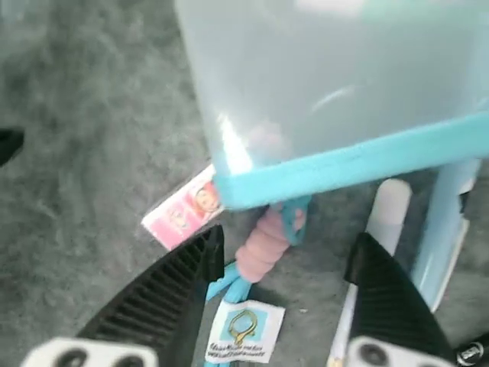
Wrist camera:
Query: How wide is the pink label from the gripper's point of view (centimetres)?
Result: 1.5
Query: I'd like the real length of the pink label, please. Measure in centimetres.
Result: 2.9
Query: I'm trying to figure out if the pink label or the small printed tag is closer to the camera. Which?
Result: pink label
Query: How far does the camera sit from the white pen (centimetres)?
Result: 13.7
